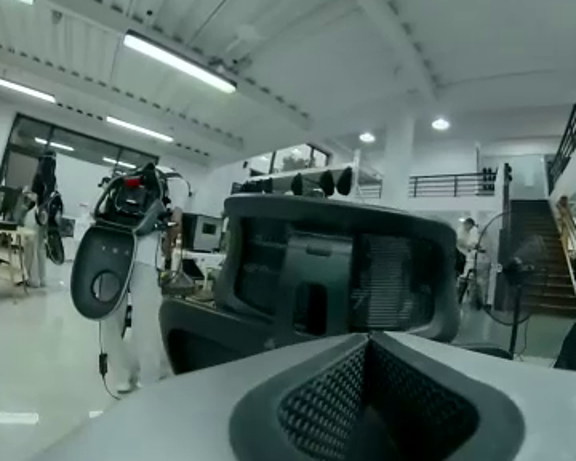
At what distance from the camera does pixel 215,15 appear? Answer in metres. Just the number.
1.84
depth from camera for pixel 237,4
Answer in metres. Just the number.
1.67
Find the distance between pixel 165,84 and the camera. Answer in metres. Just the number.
3.22
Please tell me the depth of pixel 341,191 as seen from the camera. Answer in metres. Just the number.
2.23
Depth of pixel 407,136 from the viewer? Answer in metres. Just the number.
2.37
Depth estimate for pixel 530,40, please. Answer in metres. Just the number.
0.94
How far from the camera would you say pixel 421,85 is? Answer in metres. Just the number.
1.86
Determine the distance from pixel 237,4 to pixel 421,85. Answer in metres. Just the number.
1.88
